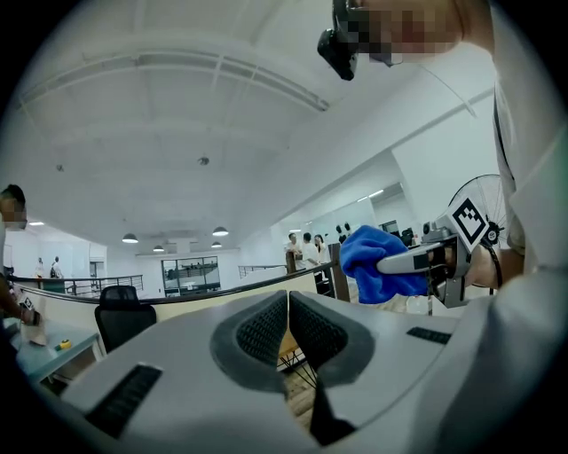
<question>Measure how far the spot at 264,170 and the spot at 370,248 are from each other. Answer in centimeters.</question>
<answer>375 centimeters.</answer>
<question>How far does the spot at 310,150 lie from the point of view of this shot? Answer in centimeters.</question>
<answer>225 centimeters.</answer>
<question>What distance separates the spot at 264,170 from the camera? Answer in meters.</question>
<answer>3.51 meters.</answer>
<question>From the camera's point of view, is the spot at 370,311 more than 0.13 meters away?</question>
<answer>No.</answer>
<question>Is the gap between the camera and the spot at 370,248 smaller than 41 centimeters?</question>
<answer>Yes.</answer>
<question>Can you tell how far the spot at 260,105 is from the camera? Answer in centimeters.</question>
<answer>179 centimeters.</answer>
